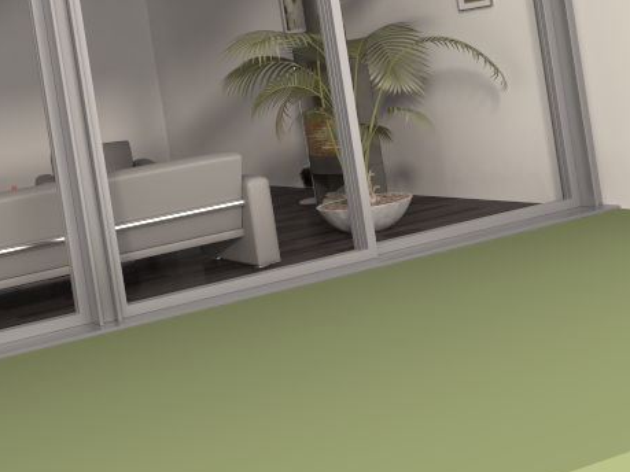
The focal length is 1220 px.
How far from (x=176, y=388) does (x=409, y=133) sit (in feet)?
15.9

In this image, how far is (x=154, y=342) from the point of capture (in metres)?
5.65

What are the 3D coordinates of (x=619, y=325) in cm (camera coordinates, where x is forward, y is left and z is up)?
(489, -115, -33)

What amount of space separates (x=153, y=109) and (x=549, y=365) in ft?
30.9

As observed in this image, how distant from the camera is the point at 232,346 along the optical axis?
538 centimetres

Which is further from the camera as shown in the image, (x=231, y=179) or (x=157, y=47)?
(x=157, y=47)

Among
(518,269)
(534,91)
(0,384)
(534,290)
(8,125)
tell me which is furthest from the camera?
(8,125)

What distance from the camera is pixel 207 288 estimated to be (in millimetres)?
6404

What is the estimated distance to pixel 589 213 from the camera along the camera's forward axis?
7.42 meters

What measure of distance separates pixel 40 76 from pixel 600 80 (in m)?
3.38

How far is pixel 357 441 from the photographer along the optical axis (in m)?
3.94

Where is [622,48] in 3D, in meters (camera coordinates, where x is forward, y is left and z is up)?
(7.21, -1.77, 1.09)

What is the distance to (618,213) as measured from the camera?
7.38m

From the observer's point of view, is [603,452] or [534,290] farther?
[534,290]

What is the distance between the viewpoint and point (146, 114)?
13306mm

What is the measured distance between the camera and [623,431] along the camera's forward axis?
3737 millimetres

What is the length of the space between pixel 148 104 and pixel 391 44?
5.29 metres

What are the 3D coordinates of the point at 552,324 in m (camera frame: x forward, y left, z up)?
(5.04, -0.93, -0.34)

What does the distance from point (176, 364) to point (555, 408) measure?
1.77m

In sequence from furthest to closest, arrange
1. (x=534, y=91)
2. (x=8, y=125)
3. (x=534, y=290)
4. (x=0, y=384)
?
(x=8, y=125), (x=534, y=91), (x=534, y=290), (x=0, y=384)

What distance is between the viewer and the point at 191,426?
14.1 ft

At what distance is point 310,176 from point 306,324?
4252 mm

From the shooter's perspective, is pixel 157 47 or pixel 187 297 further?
pixel 157 47
